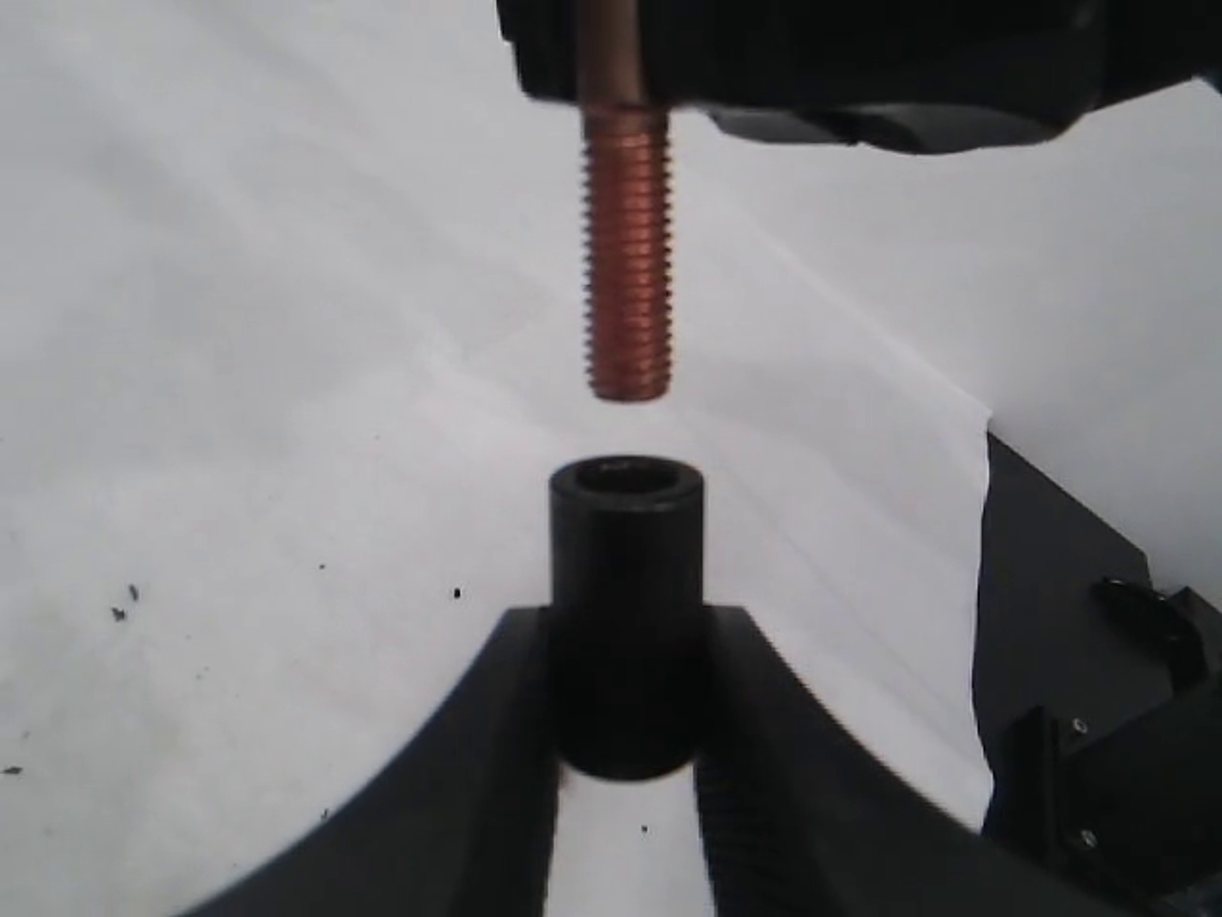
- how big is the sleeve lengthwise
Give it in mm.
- roughly 38 mm
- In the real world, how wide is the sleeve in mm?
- roughly 18 mm
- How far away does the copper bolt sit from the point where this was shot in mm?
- roughly 101 mm
